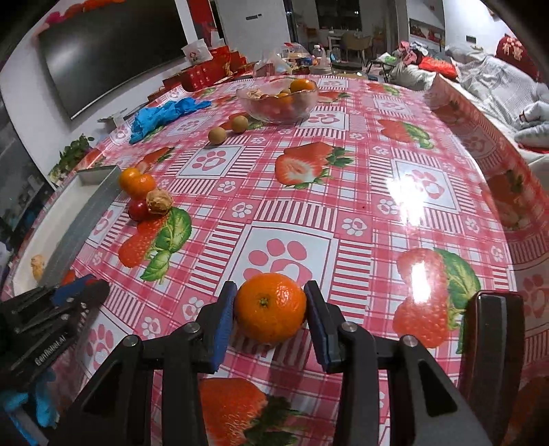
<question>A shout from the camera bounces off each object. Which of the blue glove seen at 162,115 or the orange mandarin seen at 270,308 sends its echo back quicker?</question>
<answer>the orange mandarin</answer>
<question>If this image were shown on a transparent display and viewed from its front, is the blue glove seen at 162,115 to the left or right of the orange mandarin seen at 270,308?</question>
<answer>left</answer>
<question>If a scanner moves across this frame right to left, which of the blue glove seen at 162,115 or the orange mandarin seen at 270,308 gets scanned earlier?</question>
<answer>the orange mandarin</answer>
